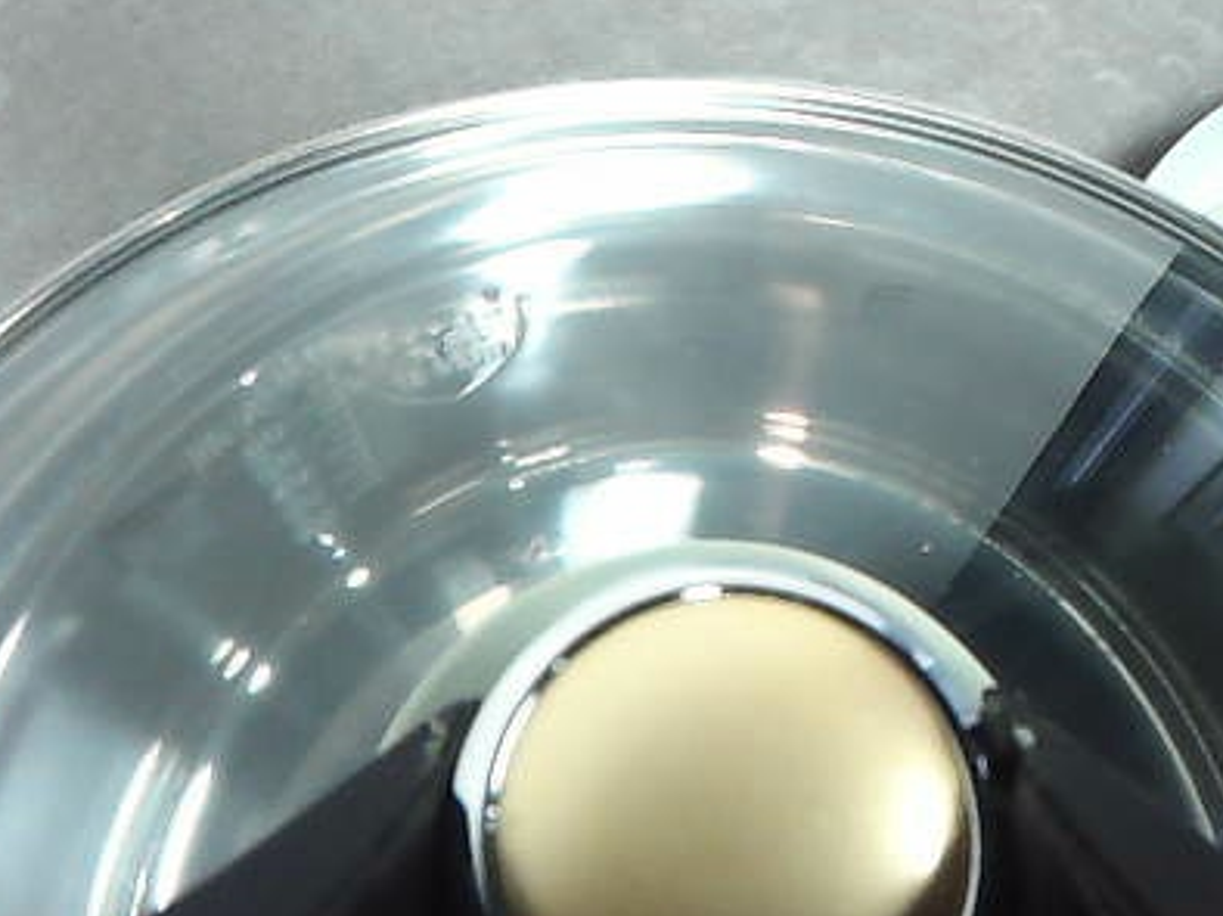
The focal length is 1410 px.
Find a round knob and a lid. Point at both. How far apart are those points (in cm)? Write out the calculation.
Round knob: pixel (737, 858), depth ≈ 10.3 cm
Lid: pixel (439, 364), depth ≈ 20.7 cm
Difference across the image ≈ 6.1 cm
Depth difference = 20.7 - 10.3 = 10.4 cm
Total distance = √(difference across the image² + depth difference²) = √(6.1² + 10.4²) = 12.1 cm
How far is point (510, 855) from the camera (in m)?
0.104
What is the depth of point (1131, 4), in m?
0.396
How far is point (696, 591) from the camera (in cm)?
11.1
